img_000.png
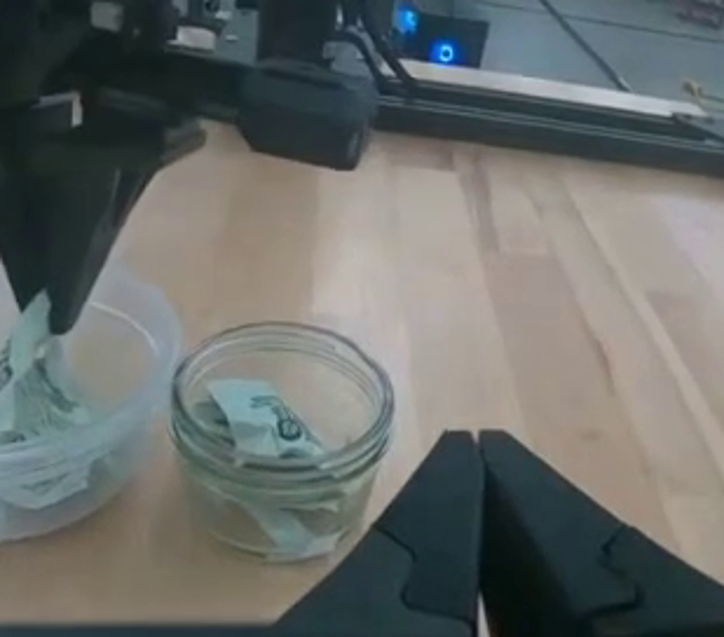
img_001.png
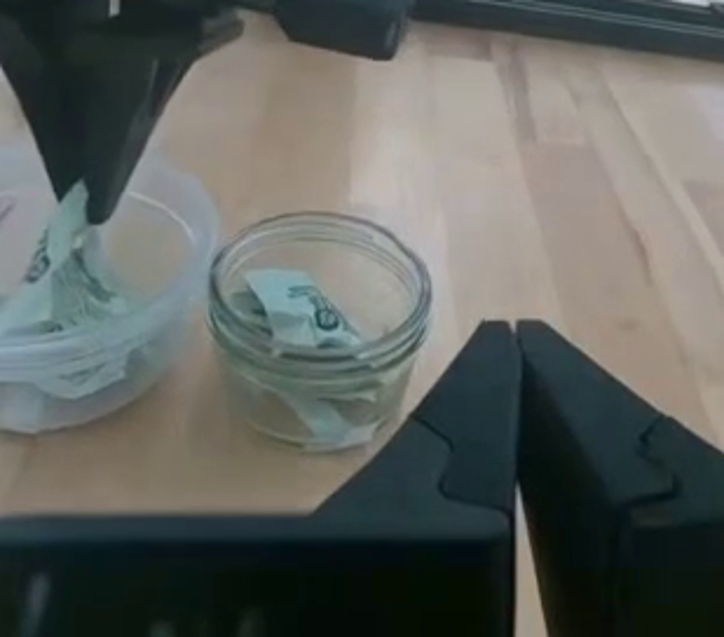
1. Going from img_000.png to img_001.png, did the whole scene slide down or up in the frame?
up
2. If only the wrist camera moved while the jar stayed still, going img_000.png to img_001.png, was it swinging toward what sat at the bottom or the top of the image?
the bottom
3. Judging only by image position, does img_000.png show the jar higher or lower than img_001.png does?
lower
